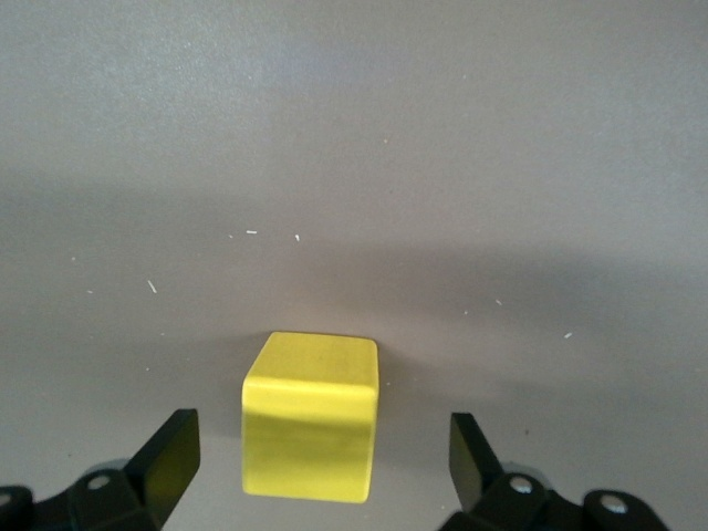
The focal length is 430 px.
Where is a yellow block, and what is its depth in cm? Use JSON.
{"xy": [311, 384], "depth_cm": 15.6}
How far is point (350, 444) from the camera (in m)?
0.157
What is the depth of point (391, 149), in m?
0.179
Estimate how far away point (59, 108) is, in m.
0.180
